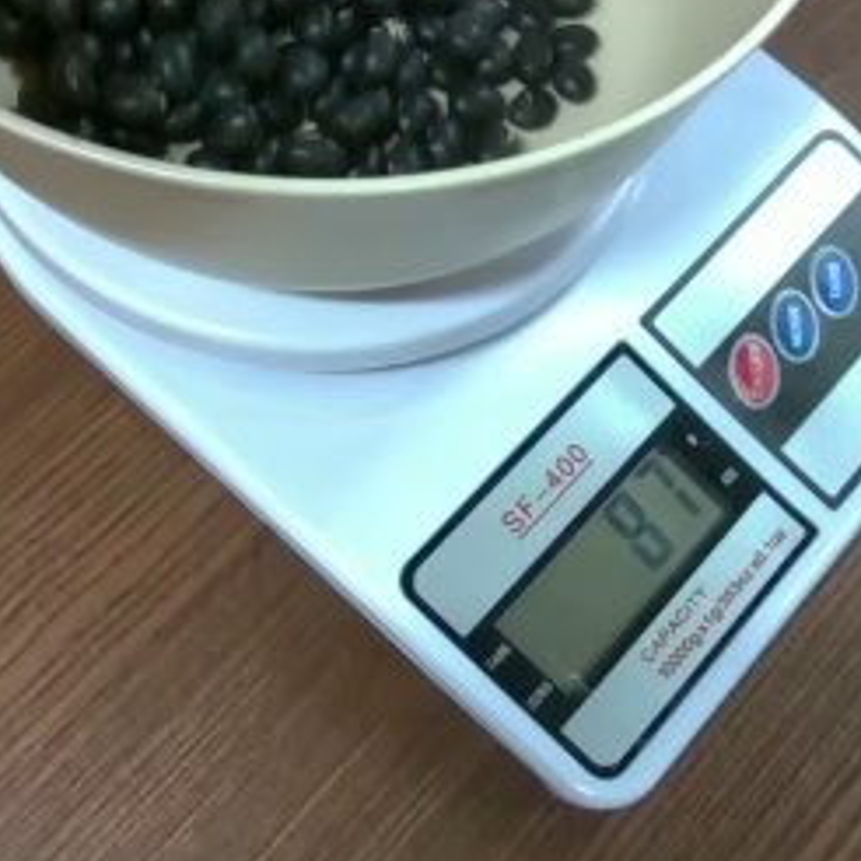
From this photo, how wide is the display? (in cm) Just the number. Answer: 1.9
Longest visible extent of the display? (in cm) Just the number. Answer: 4.9
Need depth of the scale from the camera. (in cm) Just the number. Answer: 22.3
What's the range from the camera to the display? (in cm) Just the number. Answer: 22.1
